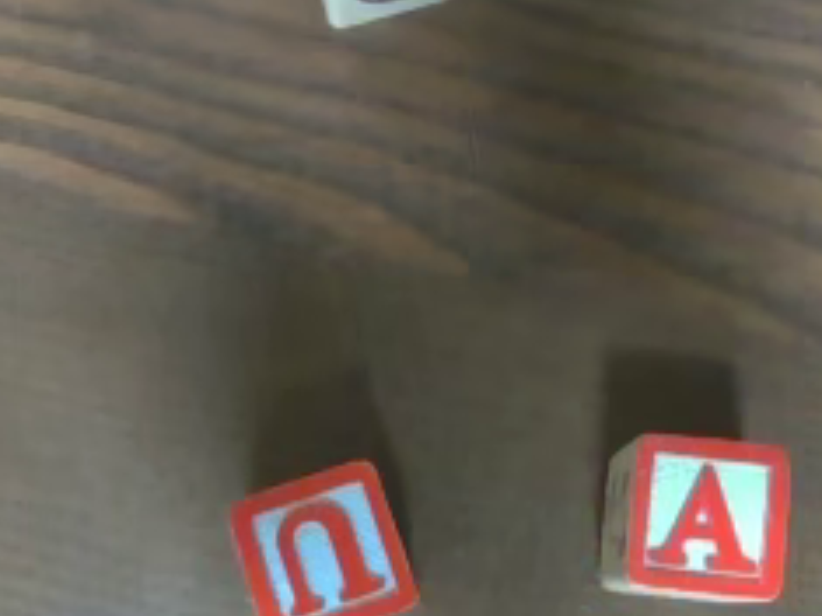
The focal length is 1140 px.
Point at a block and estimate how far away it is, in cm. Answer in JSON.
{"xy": [313, 526], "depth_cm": 21.9}
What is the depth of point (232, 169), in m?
0.26
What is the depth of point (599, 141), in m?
0.26
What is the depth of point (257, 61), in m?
0.26
